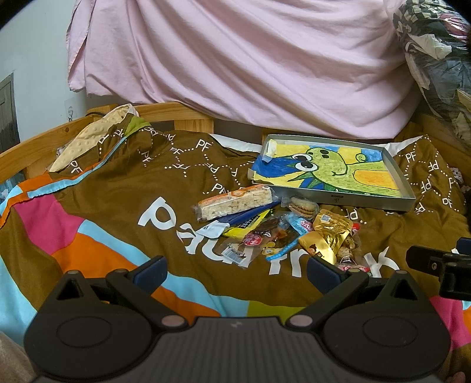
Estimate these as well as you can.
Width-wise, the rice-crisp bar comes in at 3.7 cm.
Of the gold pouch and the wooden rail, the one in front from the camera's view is the gold pouch.
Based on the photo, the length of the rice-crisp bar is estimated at 13.6 cm.
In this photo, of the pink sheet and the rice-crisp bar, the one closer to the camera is the rice-crisp bar.
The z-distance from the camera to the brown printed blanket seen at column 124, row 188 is 34.8 cm.
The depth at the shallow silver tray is 38.8 cm.
